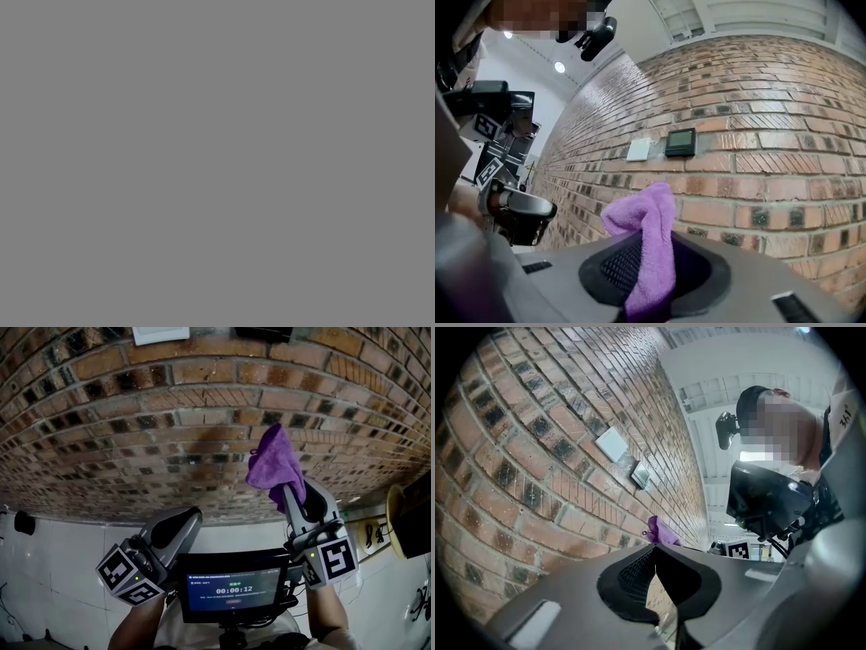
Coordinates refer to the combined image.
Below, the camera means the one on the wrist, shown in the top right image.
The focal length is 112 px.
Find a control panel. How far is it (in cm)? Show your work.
Location: (681, 142)
Opposite edges: (665, 143), (696, 143)
Span in the image = 696 - 665 = 31 px
True span ≈ 8.9 cm
Distance = focal length * true span / span in the image = 112 * 8.9 / 31 = 32.2 cm
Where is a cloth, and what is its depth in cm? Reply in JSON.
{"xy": [651, 242], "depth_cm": 9.3}
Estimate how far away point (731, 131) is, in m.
0.264
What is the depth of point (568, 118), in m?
1.617
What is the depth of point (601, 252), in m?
0.060
